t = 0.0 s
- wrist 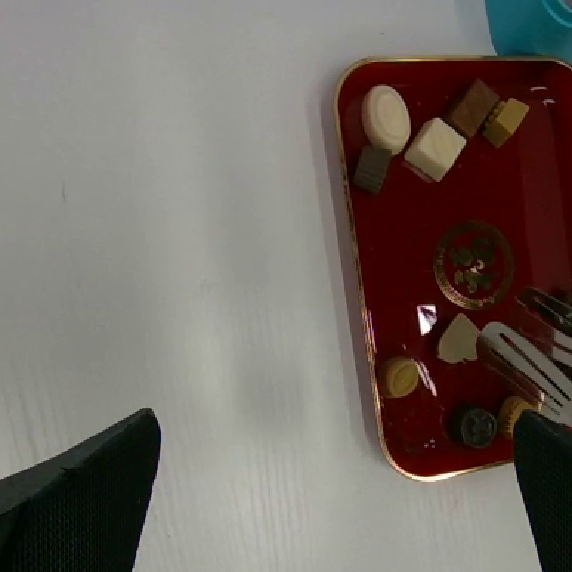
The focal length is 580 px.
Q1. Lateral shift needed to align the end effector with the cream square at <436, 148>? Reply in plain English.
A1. Should be 0.056 meters to the right.

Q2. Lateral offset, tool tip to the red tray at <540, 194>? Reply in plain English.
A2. 0.127 meters to the right to line up with the red tray at <540, 194>.

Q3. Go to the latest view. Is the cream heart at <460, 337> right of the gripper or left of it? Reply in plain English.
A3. Right, I think.

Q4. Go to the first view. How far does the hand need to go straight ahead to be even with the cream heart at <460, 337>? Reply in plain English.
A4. Approx. 0.146 meters.

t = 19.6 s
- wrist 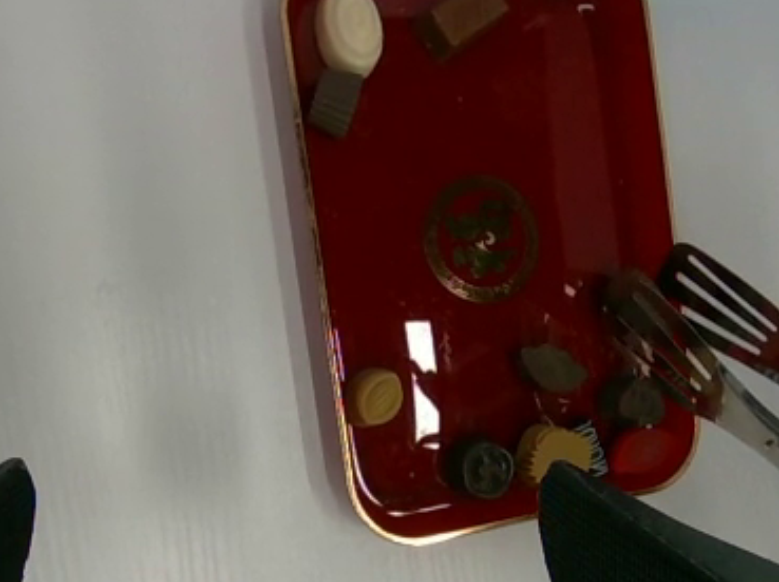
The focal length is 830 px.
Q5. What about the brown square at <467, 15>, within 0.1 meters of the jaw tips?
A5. nope

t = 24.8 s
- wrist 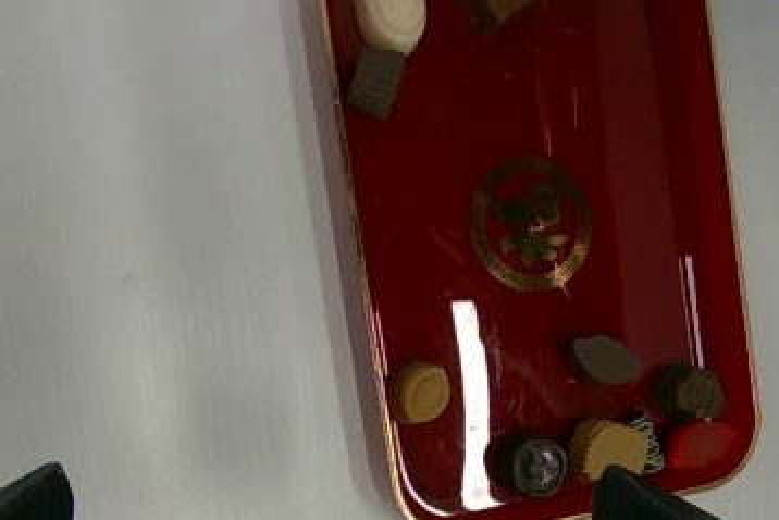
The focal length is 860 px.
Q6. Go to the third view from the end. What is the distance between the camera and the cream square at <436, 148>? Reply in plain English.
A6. Roughly 0.332 meters.

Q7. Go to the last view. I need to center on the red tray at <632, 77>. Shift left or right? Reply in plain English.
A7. The answer is right.

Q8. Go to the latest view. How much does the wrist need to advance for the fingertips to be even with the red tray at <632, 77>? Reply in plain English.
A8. Roughly 0.250 meters.

